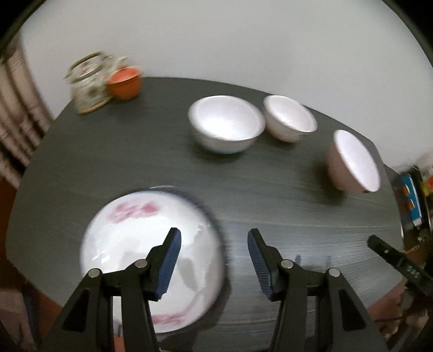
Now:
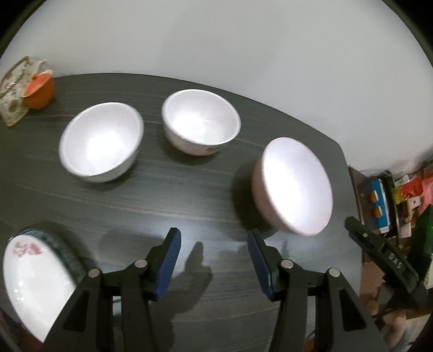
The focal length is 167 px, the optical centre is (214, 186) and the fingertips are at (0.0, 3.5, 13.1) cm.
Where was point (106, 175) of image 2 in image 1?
[232, 144]
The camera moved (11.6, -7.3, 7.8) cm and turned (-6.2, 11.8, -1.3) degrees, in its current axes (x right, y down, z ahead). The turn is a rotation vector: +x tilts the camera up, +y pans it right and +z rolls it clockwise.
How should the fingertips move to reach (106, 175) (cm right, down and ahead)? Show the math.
In image 1: (232, 144)
Lens distortion: too large to triangulate
Depth by eye ≈ 15.8 cm
Right of the camera ≈ -12.0 cm
Down from the camera ≈ -1.3 cm
From the fingertips = (right, down, depth) − fingertips = (-12.0, -1.3, 15.8) − (0.0, 3.5, 13.1) = (-12.0, -4.8, 2.7) cm
Between the fingers? no
